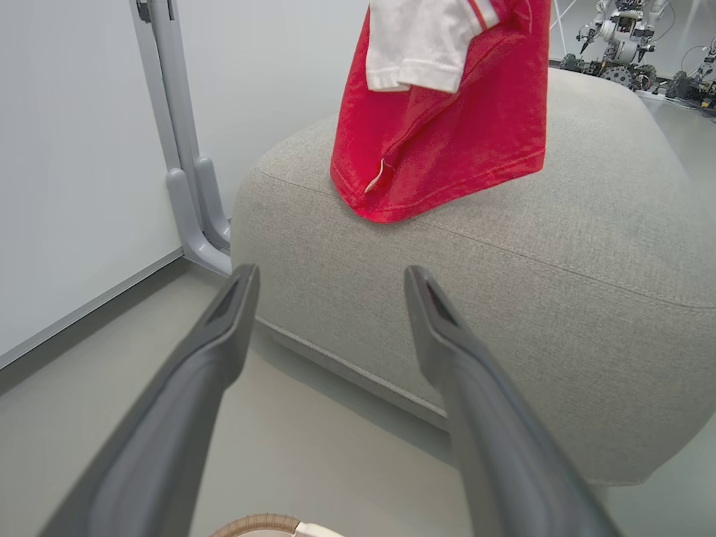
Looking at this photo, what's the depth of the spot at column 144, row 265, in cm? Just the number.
63.4
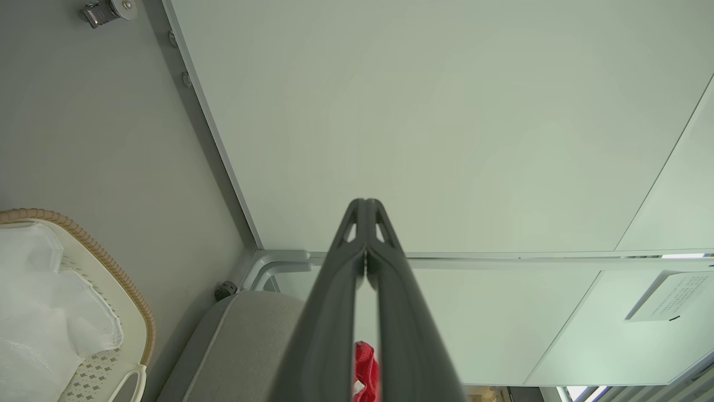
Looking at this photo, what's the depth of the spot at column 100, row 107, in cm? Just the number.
47.2
